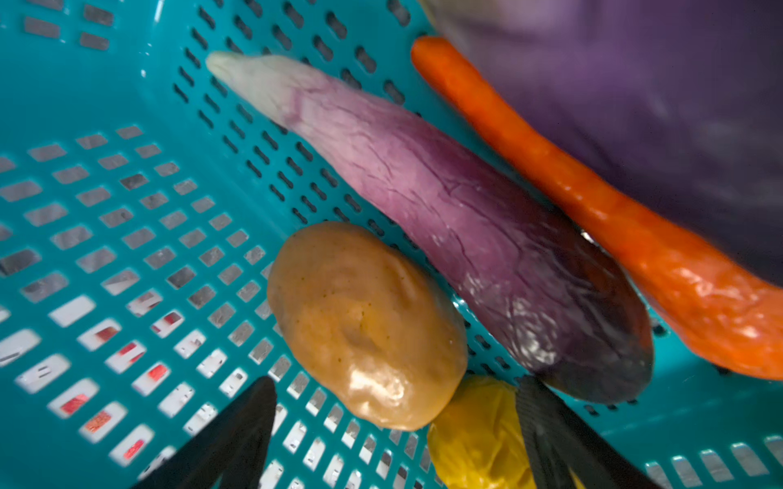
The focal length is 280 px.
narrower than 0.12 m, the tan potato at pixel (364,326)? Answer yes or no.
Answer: Yes
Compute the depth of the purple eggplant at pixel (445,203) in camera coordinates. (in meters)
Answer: I'd estimate 0.079 m.
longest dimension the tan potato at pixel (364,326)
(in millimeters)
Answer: Probably 83 mm.
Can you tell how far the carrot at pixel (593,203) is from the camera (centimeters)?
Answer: I'd estimate 7.5 cm.
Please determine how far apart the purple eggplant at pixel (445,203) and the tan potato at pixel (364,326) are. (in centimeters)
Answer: Somewhere around 4.6 cm.
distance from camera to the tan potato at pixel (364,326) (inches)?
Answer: Estimated at 3.6 in.
